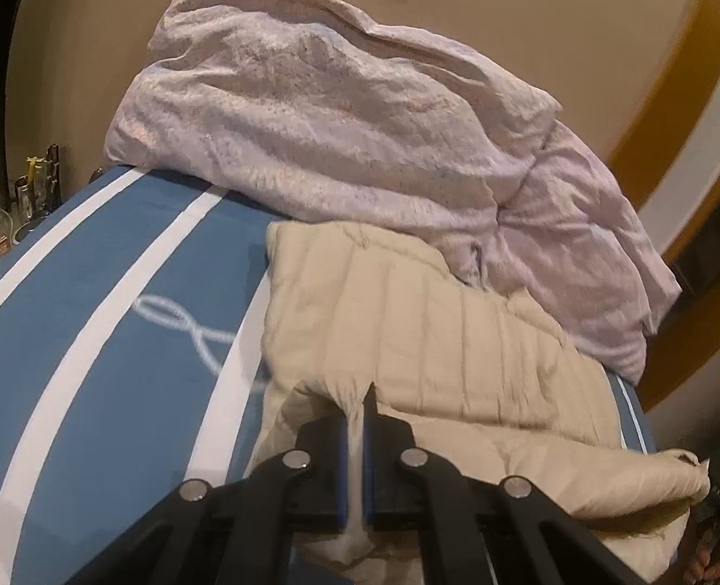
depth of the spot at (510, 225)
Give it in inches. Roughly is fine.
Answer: About 21 inches.
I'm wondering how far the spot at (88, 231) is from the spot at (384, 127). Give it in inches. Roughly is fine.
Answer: About 16 inches.
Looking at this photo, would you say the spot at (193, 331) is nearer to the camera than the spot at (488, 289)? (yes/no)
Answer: Yes.
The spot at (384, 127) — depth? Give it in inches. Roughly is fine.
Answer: About 16 inches.
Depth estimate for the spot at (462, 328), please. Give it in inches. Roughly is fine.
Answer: About 13 inches.
